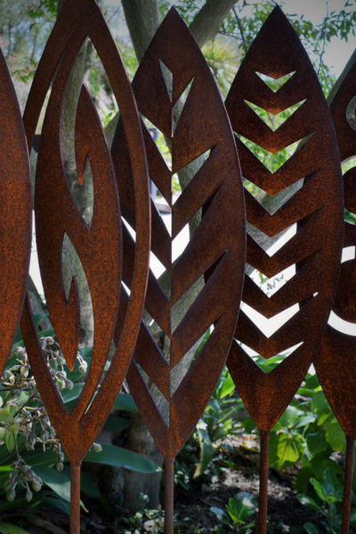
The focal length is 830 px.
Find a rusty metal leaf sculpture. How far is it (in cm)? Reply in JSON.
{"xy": [276, 221], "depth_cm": 101.7}
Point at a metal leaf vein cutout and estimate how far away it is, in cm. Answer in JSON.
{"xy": [202, 247], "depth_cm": 98.4}
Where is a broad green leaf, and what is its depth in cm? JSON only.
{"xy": [121, 459], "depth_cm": 160.2}
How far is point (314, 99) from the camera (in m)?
1.00
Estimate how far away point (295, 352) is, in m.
1.01
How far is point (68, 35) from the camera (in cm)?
94.6
